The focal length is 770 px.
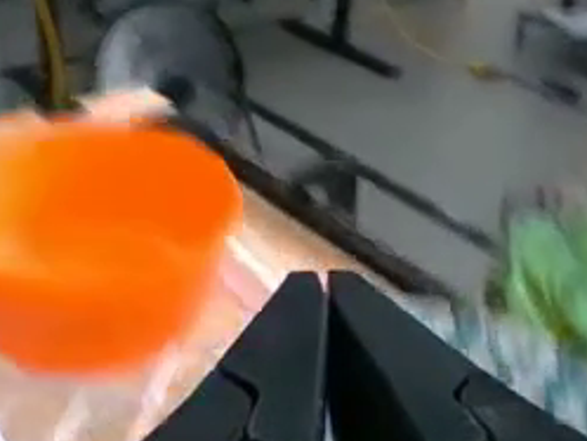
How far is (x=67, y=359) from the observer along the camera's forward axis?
10.73 inches

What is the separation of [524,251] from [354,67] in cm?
301.1

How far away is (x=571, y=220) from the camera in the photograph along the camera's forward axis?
0.37 metres

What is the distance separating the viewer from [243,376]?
2.91 inches

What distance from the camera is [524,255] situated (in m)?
0.35

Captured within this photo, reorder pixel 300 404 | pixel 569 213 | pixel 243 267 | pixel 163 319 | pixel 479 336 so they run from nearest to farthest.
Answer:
pixel 300 404 → pixel 479 336 → pixel 163 319 → pixel 569 213 → pixel 243 267

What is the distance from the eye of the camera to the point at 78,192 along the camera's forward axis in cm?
32.5

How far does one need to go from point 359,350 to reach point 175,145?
25.7 centimetres

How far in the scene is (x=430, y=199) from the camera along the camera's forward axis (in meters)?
2.41

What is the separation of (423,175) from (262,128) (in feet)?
1.93

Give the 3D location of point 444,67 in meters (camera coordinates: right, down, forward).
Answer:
(0.657, -0.676, 3.366)

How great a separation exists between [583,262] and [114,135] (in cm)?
21.5

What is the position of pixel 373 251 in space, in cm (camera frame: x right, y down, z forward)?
(6.2, 2.3, 61.5)

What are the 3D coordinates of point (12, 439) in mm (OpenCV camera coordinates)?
(-94, 73, 255)

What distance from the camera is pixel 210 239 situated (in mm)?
288

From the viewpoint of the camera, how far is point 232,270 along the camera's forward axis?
0.59 metres

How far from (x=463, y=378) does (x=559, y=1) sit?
432.5 cm

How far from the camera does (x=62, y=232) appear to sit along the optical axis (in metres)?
0.31

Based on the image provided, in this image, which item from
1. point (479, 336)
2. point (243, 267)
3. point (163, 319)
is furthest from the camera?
point (243, 267)

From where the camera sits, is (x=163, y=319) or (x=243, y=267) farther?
(x=243, y=267)

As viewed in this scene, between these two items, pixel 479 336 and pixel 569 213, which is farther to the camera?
pixel 569 213
